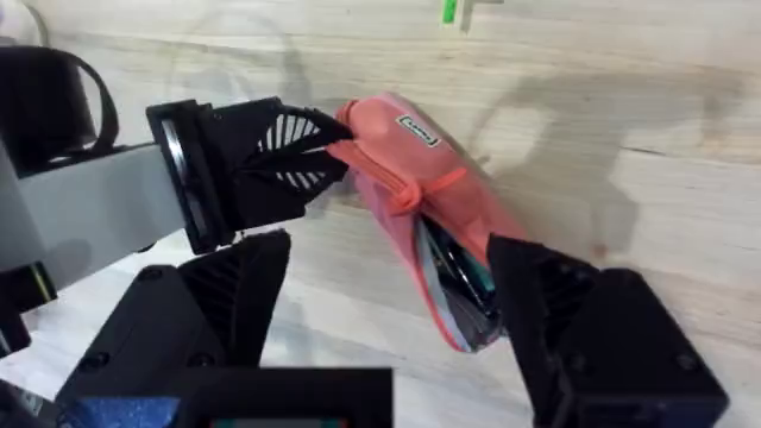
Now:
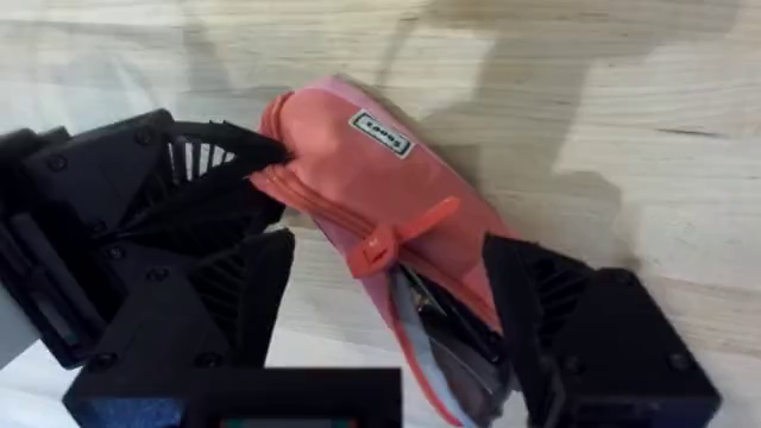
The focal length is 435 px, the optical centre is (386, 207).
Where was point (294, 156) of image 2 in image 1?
[357, 136]
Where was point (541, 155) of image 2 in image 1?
[534, 161]
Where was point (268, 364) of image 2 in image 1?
[307, 319]
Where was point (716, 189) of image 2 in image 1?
[664, 195]
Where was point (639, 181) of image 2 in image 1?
[606, 185]
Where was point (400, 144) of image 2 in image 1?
[430, 138]
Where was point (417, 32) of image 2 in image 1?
[450, 67]
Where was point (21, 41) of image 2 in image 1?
[166, 55]
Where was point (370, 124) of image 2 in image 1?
[410, 123]
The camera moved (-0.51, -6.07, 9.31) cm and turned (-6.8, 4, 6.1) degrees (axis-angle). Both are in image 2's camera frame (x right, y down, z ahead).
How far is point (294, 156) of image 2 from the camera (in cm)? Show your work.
Same point in image 1: (357, 136)
Lens distortion: small
Corrected for the turn = (357, 136) rotated by (6.8, -4, -6.1) degrees = (315, 86)
Parallax in y = 86 - 156 = -70 px
Pixels from centre = 86 - 207 = -121 px
Depth = (focal length × move down - pixels from centre × move ahead) / parallax = (435 × (-6.07) - (-121) × 9.31) / (-70) = (-2640.45 - (-1126.51)) / (-70) = -1513.94 / (-70) = 21.6 cm
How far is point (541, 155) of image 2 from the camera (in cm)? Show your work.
Same point in image 1: (534, 161)
Lens distortion: small
Corrected for the turn = (534, 161) rotated by (6.8, -4, -6.1) degrees = (495, 95)
Parallax in y = 95 - 155 = -60 px
Pixels from centre = 95 - 207 = -112 px
Depth = (focal length × move down - pixels from centre × move ahead) / parallax = (435 × (-6.07) - (-112) × 9.31) / (-60) = (-2640.45 - (-1042.72)) / (-60) = -1597.73 / (-60) = 26.6 cm
